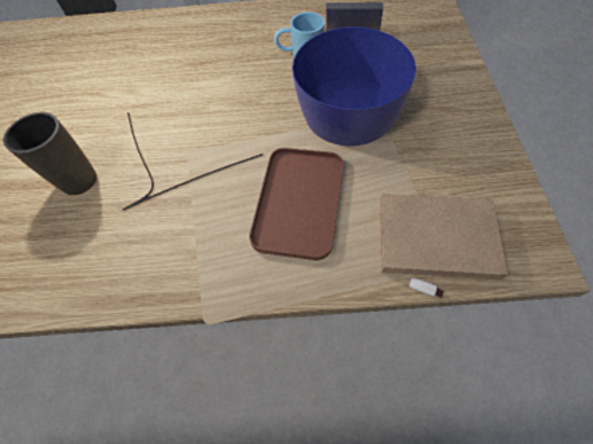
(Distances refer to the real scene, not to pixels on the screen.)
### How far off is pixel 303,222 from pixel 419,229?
20 cm.

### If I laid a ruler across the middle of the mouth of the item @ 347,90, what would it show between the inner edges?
22 cm.

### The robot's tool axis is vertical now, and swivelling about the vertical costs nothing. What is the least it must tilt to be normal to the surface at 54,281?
0°.

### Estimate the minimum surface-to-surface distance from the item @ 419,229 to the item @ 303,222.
7 cm.

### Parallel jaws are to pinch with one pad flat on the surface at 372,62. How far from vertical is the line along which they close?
80°.

